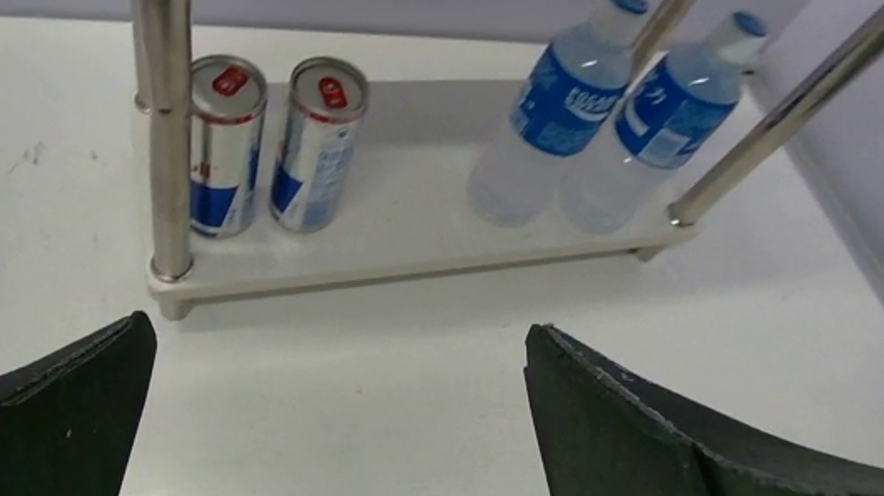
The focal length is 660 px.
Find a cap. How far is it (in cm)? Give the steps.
Pixel: (739, 37)
Edges: (721, 58), (760, 19)
Size in pixels = √((760 - 721)² + (58 - 19)²) = 55 px
Actual size ≈ 3.4 cm
Distance from the camera = focal length · actual size / size in pixels = 660 · 3.4 / 55 = 40.8 cm
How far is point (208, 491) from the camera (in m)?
0.458
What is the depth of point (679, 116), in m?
0.458
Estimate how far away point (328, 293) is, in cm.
55.9
